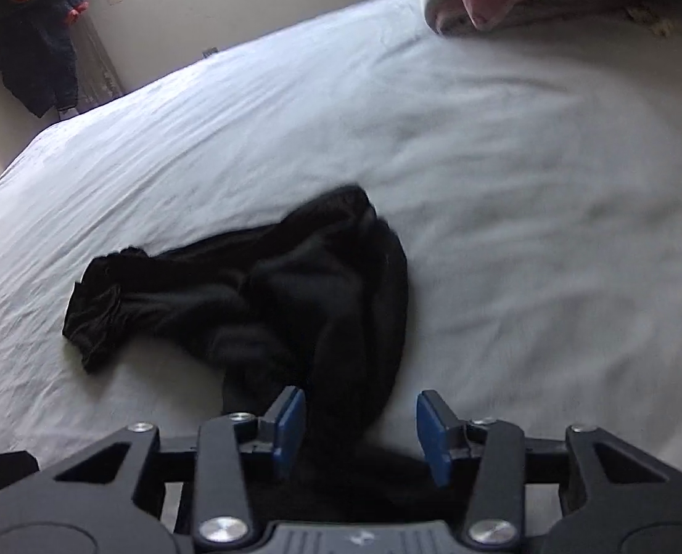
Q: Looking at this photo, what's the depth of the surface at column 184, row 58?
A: about 2.224 meters
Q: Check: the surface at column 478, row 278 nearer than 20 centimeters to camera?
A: no
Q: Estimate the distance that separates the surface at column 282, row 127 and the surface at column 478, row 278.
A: about 0.404 meters
